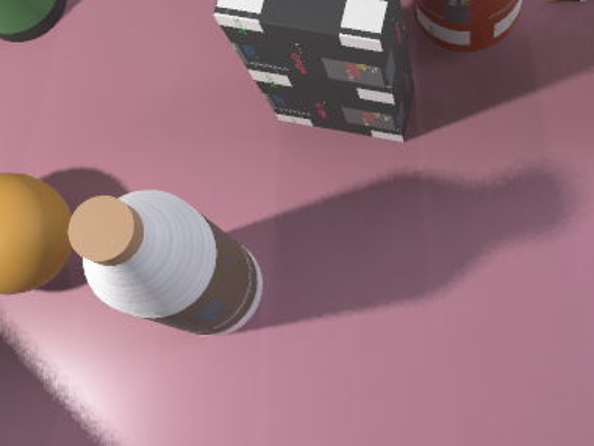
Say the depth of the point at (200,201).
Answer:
0.617 m
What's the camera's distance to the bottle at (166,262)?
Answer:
0.452 m
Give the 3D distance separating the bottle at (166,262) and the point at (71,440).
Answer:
0.203 m
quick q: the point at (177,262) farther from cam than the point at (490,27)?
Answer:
No
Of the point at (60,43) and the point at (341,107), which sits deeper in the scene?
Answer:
The point at (60,43)
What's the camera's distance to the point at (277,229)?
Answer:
0.603 m
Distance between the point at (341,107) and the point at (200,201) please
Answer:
0.121 m
